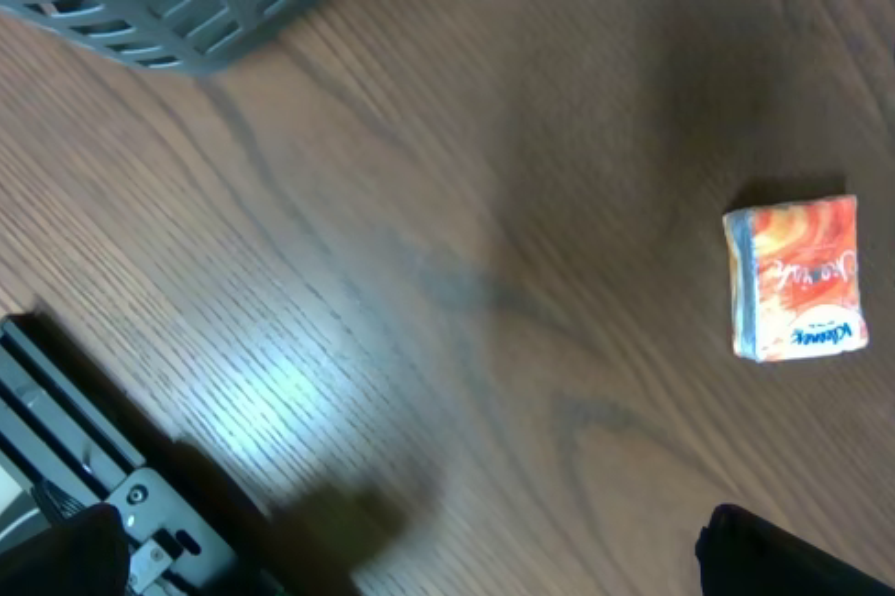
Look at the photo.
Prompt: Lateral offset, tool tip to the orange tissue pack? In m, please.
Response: 0.177 m to the right

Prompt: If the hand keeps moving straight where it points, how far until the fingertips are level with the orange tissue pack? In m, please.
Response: About 0.192 m

